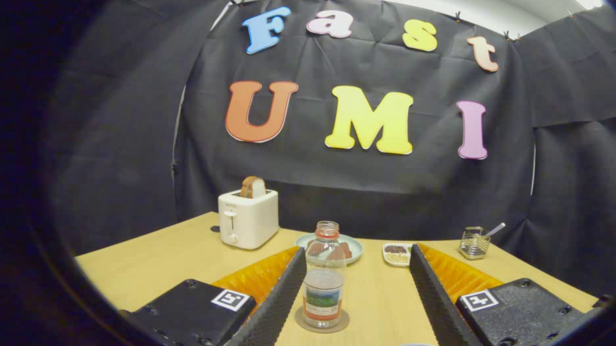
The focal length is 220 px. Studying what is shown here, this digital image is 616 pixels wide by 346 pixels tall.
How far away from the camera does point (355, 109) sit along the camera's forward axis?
0.779 meters

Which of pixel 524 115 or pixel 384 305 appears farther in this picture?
pixel 524 115

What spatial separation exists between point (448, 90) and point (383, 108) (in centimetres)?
32.2

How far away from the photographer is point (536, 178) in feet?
1.907

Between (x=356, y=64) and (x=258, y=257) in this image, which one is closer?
(x=258, y=257)

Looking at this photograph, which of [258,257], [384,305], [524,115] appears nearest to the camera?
[384,305]

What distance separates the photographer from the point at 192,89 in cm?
86.3

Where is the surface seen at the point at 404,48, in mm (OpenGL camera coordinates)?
(399, 655, -745)

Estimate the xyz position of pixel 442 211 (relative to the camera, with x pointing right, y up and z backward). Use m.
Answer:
(0.514, -0.183, -0.713)

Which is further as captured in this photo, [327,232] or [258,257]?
[258,257]

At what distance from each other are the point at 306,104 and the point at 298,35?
1.423 ft

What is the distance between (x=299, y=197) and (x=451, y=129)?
677mm

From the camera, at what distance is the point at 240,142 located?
853mm

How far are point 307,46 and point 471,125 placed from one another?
827 millimetres

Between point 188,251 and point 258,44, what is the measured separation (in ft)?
3.309

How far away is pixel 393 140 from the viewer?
750 millimetres

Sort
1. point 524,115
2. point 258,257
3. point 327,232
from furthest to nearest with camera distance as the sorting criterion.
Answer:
1. point 524,115
2. point 258,257
3. point 327,232

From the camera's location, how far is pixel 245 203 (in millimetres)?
539

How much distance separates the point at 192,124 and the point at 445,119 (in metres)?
1.102

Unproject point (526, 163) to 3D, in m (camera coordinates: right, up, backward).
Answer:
(1.013, 0.044, -0.619)

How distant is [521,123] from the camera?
0.624 meters

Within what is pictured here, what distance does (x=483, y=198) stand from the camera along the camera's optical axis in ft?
2.226

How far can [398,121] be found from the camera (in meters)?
0.749
